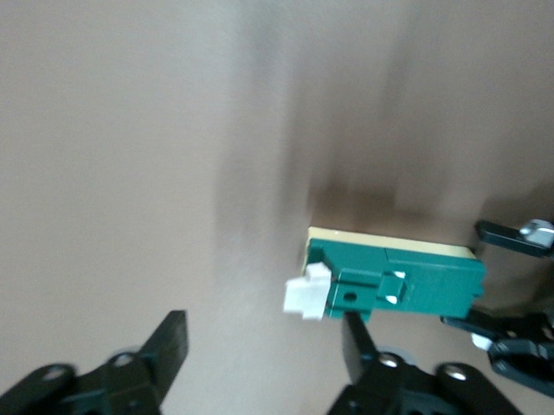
So how far away from us is the switch seen at <407, 284> in this picture? (Unit: mm) Tell me briefly.
=> About 222mm from the camera.
Now determine: the spot at pixel <157, 215> or the spot at pixel <294, 122>, which is farther from the camera? Tell me briefly.
=> That would be the spot at pixel <157, 215>.
For this photo, is the spot at pixel <405, 20> or the spot at pixel <273, 287> closer to the camera? Tell me briefly.
=> That would be the spot at pixel <405, 20>.
How far away does the spot at pixel <192, 301> sit from the point where this was shot? (Unit: mm) Tell me briefly.
=> Approximately 282mm.
Quick one: the spot at pixel <242, 320> or the spot at pixel <473, 252>, which is farther out from the camera? Tell me briefly.
=> It's the spot at pixel <242, 320>.
How much is the distance from the spot at pixel <405, 20> to the switch seen at <407, 284>? (Unit: mm) Tell me briefly.
=> Straight line: 161mm.
